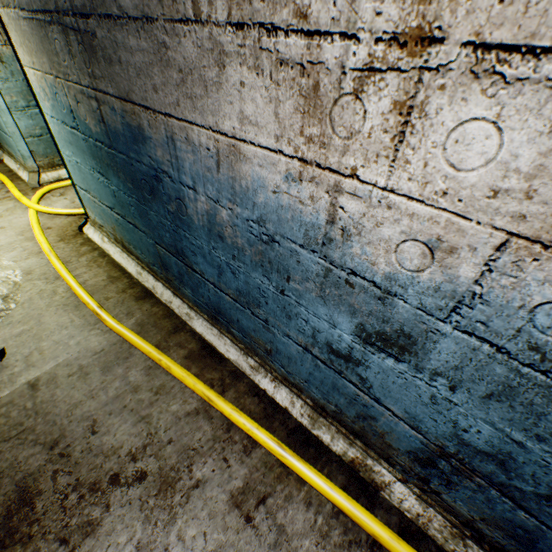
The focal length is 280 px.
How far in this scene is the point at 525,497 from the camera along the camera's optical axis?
1021mm

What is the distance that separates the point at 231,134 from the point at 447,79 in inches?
29.7

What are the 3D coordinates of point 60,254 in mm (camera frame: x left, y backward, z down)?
(2303, -2953, -226)

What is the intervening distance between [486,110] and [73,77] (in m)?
2.26

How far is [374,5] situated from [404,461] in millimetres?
1800

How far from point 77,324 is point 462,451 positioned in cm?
270

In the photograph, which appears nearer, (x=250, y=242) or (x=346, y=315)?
(x=346, y=315)

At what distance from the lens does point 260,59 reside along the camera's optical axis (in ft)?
2.86

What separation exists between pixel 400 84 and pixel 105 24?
4.74 ft

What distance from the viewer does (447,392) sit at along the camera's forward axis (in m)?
1.02

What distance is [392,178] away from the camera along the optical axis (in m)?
0.78

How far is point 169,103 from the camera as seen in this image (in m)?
1.26

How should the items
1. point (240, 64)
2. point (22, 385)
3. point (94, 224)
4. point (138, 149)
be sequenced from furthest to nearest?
point (94, 224) → point (22, 385) → point (138, 149) → point (240, 64)

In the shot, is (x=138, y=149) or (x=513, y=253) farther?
(x=138, y=149)

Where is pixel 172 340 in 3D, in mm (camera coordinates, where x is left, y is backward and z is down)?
(845, -2244, 522)

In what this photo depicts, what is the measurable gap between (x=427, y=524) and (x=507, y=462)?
0.75 meters

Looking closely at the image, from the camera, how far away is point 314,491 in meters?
1.56

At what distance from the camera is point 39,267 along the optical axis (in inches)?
110

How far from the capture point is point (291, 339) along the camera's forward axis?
156 cm

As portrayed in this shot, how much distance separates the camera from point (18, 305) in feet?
7.92

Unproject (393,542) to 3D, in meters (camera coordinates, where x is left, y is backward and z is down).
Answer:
(-0.59, -1.38, 1.33)

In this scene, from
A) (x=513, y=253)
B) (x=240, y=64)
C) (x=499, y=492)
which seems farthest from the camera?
(x=499, y=492)
